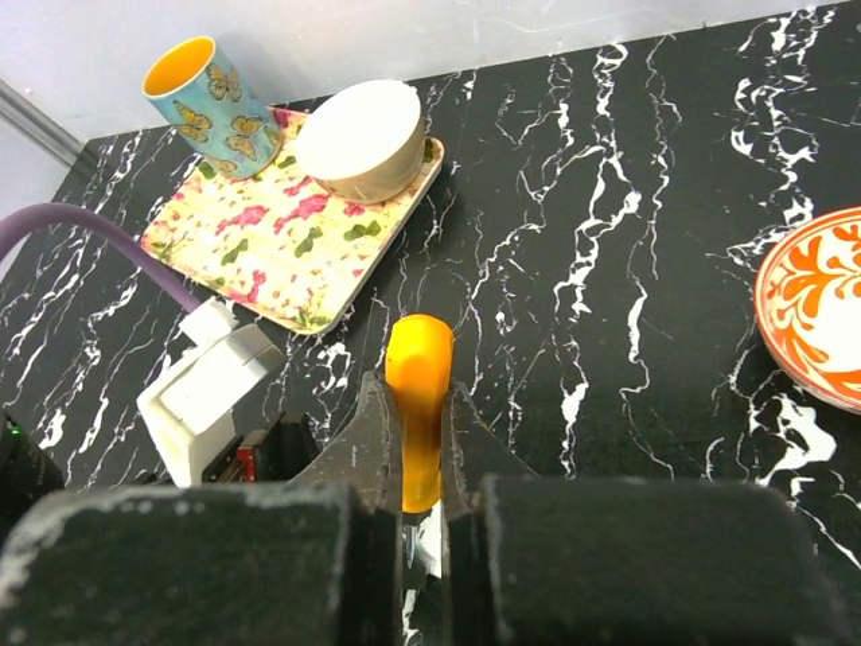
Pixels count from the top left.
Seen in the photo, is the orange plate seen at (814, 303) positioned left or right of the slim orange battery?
Right.
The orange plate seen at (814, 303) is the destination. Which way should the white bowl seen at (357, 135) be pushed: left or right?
Right.
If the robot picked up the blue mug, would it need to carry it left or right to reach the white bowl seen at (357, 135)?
Right.
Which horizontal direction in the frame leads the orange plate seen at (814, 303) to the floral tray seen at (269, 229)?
Left.
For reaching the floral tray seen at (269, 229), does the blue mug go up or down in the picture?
Down.
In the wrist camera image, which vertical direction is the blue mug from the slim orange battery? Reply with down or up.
Up.
